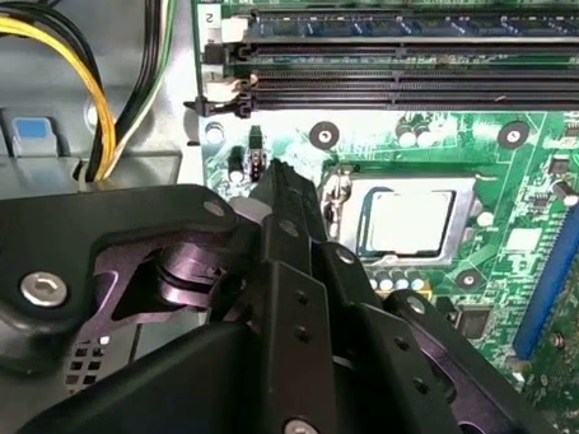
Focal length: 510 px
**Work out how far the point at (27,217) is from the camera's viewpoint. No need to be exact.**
8 centimetres

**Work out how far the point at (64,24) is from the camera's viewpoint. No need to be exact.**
14 centimetres

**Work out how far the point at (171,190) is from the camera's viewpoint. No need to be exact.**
11 centimetres

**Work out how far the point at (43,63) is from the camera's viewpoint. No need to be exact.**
19 centimetres

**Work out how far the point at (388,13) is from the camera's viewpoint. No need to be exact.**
17 centimetres

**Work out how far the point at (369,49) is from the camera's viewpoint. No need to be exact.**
18 centimetres

